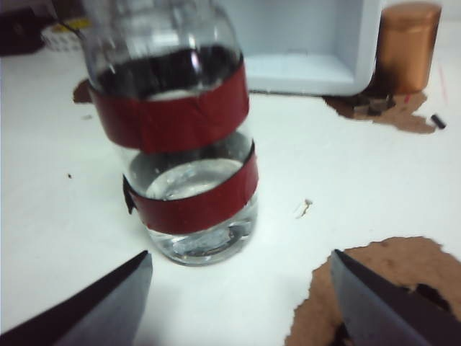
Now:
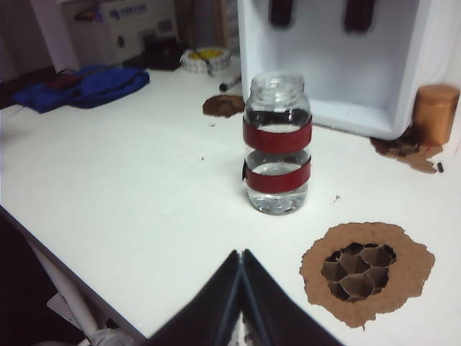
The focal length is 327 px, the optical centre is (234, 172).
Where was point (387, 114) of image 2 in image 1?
[340, 58]
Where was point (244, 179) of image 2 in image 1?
[133, 210]
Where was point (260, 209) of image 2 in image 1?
[177, 258]
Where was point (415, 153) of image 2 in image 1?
[391, 108]
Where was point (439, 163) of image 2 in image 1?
[434, 115]
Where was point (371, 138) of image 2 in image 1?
[324, 97]
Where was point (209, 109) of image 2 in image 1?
[83, 96]
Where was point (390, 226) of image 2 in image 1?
[413, 242]
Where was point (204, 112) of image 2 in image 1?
[76, 100]
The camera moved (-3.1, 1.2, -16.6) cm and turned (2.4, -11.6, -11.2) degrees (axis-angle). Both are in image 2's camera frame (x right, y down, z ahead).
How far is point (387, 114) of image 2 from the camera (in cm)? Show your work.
Same point in image 1: (340, 58)
Lens distortion: small
With the camera's turn undone = (340, 58) rotated by (-2.4, 11.6, 11.2) degrees = (439, 94)
Parallax in x = 439 - 387 = 52 px
Pixels from centre = 439 - 234 = 205 px
Depth = (focal length * move right - pixels from centre * move ahead) / parallax = (327 * (-3.1) - 205 * (-16.6)) / 52 = (-1013.7 - (-3403)) / 52 = 2389.3 / 52 = 45.9 cm
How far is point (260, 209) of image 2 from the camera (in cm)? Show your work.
Same point in image 1: (177, 258)
Lens distortion: small
With the camera's turn undone = (177, 258) rotated by (-2.4, 11.6, 11.2) degrees = (226, 265)
Parallax in y = 265 - 209 = 56 px
Pixels from centre = 265 - 172 = 93 px
Depth = (focal length * move down - pixels from centre * move ahead) / parallax = (327 * 1.2 - 93 * (-16.6)) / 56 = (392.4 - (-1543.8)) / 56 = 1936.2 / 56 = 34.6 cm
